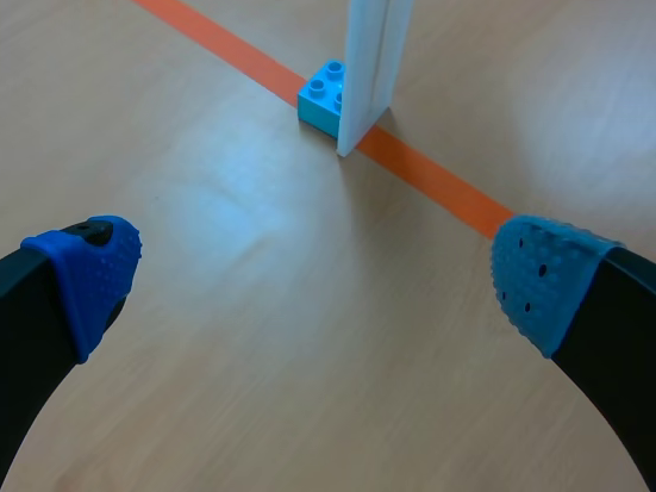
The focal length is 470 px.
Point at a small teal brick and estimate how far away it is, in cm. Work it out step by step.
Position in the image: (320, 93)
Opposite edges: (317, 127), (322, 67)
Size in pixels = sqrt((322 - 317)^2 + (127 - 67)^2) = 60 px
True size: about 3.3 cm
Distance from the camera = focal length * true size / size in pixels = 470 * 3.3 / 60 = 25.9 cm
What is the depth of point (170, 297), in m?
0.21
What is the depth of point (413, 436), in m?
0.18
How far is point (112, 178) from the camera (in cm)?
24.3
